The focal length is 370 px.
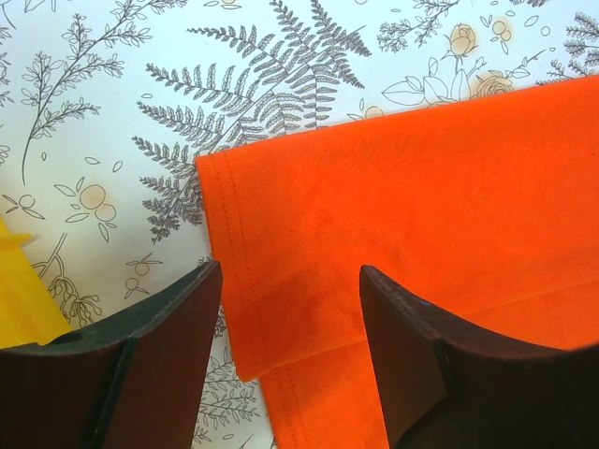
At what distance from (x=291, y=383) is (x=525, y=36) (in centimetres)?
24.8

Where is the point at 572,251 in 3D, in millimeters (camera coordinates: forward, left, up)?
(226, -175, -15)

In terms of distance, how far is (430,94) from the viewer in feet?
0.694

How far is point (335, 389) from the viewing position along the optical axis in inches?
8.02

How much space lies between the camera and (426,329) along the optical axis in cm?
8.2

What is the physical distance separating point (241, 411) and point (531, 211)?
20.4cm

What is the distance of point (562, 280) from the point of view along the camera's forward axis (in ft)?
0.745

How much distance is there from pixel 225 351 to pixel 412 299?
0.124m

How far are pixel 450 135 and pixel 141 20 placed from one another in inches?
6.92

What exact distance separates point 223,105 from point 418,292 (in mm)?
149

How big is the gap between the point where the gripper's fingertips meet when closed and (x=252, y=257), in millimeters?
48

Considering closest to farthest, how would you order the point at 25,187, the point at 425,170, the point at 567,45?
the point at 25,187 < the point at 425,170 < the point at 567,45

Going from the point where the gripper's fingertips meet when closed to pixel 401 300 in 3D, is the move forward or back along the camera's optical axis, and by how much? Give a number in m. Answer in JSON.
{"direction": "back", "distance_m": 0.047}

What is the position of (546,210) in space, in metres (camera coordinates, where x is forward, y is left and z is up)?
(0.221, -0.155, 0.010)

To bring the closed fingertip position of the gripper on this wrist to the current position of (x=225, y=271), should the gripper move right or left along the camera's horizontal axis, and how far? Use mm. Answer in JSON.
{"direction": "left", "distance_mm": 34}

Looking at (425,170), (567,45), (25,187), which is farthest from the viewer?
(567,45)

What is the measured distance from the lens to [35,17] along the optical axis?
0.576 feet

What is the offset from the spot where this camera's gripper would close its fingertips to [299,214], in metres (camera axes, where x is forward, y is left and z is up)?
(0.046, -0.005, 0.025)

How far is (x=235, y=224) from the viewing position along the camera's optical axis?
191mm

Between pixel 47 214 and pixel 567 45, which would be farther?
pixel 567 45

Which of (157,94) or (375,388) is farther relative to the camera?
(375,388)

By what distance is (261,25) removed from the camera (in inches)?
7.64

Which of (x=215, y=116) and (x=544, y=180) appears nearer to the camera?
(x=215, y=116)

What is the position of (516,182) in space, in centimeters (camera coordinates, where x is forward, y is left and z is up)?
(21.7, -13.4, 2.7)

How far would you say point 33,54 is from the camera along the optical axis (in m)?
0.176

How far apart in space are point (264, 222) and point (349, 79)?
0.092 m

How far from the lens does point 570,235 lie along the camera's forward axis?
22.5 cm
